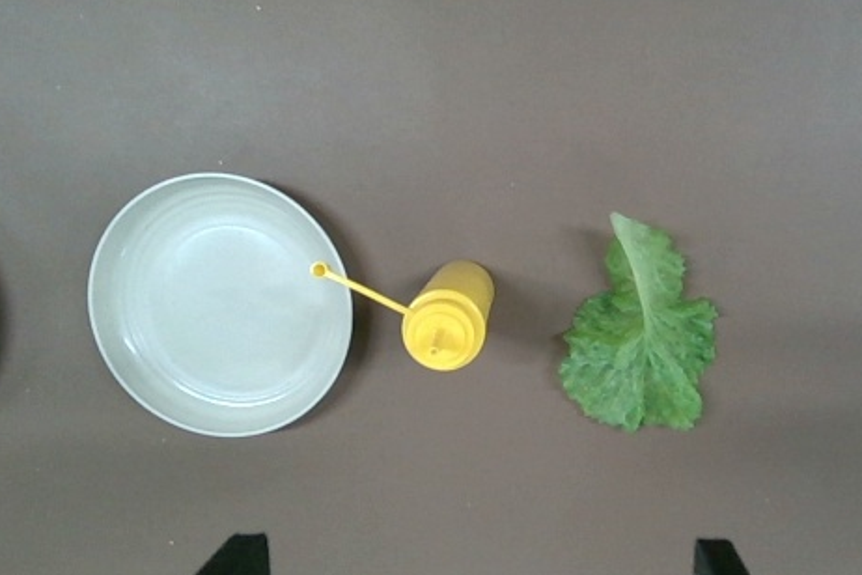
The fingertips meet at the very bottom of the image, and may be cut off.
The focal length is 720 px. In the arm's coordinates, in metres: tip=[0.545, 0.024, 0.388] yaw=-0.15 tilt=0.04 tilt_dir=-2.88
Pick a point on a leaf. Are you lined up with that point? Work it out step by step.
Leaf: at (640, 340)
Where the gripper would land: (533, 304)
Offset right in the picture: about 0.079 m
Offset up in the picture: about -0.023 m
Picture right, in the arm's axes = (cos(yaw), sin(yaw)) = (cos(-0.15), sin(-0.15)) = (0.989, -0.149)
Picture up, in the arm's axes = (-sin(yaw), cos(yaw)) = (0.149, 0.989)
Move = offset right * picture right + offset up * picture up = 0.079 * (0.989, -0.149) + (-0.023) * (0.149, 0.989) = (0.075, -0.035) m
Target = tip + move = (0.545, 0.024) + (0.075, -0.035) = (0.620, -0.011) m
Distance to move = sqrt(0.075^2 + (-0.035)^2) = 0.083 m
Lined up (within 0.02 m)? 0.083 >= 0.02, so no
